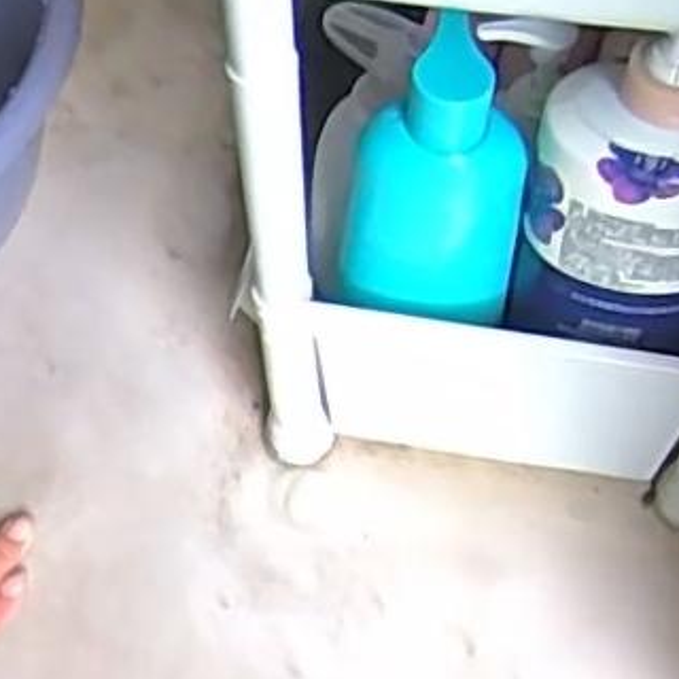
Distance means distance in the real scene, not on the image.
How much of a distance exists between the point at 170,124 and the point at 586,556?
1.159ft

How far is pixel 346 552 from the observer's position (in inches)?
23.56

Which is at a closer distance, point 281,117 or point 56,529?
point 281,117

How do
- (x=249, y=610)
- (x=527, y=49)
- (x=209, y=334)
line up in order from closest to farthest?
(x=527, y=49) < (x=249, y=610) < (x=209, y=334)

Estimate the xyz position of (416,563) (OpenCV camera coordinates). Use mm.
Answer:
(37, 106, 596)

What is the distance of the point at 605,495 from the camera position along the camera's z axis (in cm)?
61.6

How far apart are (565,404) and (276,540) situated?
15.7 centimetres

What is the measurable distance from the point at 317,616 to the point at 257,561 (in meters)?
0.040

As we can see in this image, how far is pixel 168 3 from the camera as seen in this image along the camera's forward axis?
813mm

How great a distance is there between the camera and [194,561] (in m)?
0.601

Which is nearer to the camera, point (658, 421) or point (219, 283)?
point (658, 421)

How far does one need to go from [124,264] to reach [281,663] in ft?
0.802

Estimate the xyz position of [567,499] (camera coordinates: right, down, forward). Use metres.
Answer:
(0.112, 0.078, 0.614)

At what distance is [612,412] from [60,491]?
0.895ft

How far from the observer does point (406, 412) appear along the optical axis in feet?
1.967

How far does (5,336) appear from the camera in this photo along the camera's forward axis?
0.671 meters

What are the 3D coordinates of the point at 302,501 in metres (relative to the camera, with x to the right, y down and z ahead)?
(-0.018, 0.080, 0.617)

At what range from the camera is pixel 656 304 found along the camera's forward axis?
0.507 m

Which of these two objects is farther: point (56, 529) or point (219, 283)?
point (219, 283)

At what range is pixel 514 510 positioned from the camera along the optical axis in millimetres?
611

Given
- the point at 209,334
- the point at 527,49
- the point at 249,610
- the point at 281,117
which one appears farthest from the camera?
the point at 209,334

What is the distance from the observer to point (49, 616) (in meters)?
0.585

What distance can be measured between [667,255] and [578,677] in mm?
207
